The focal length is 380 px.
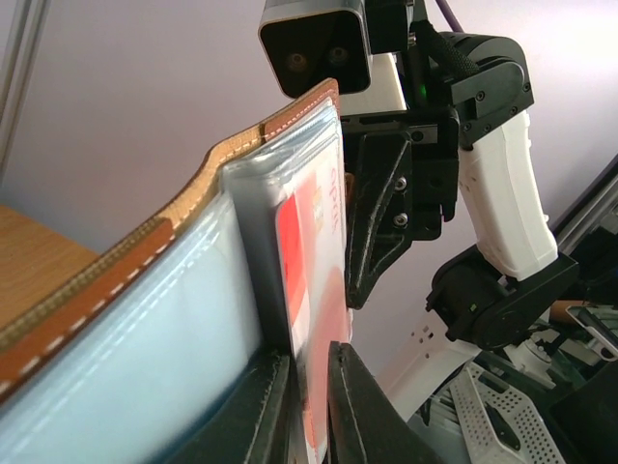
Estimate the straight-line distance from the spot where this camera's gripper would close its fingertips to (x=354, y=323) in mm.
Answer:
748

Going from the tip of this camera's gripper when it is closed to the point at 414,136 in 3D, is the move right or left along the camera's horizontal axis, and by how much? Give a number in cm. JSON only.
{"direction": "right", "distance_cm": 5.5}

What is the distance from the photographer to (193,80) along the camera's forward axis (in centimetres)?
65.0

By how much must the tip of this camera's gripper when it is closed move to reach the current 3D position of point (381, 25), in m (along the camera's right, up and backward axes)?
(0.031, 0.118, -0.061)

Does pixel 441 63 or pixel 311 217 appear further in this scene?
pixel 441 63

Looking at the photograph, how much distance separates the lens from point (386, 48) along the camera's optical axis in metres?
0.17

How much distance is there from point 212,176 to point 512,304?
0.37 meters

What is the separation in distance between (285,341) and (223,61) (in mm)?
644

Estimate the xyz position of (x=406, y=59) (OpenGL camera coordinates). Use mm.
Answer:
(69, 116, -258)

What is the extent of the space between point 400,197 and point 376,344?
712 millimetres

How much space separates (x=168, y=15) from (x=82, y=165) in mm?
320

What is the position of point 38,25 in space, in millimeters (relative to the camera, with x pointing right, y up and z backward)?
(-445, 338, -623)

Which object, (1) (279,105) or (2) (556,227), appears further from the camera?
(2) (556,227)

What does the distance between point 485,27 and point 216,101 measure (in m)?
0.46

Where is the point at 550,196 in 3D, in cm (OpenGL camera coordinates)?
(45.3, 6.0, -69.3)

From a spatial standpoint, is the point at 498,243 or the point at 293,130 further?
the point at 498,243

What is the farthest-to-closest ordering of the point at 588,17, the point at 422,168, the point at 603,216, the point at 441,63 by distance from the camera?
1. the point at 603,216
2. the point at 588,17
3. the point at 441,63
4. the point at 422,168

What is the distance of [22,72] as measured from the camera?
2.129 ft

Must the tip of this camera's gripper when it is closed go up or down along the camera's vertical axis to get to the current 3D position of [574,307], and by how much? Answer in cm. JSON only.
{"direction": "down", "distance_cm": 10.0}

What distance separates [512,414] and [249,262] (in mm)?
1149

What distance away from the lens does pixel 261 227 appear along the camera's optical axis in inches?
2.99

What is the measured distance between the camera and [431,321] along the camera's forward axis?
42.7 centimetres

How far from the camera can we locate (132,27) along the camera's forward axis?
2.045 feet

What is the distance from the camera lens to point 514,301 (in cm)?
36.3

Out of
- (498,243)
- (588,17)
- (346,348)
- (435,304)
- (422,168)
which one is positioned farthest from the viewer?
(588,17)

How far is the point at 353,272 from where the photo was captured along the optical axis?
0.14m

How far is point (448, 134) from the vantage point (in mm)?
189
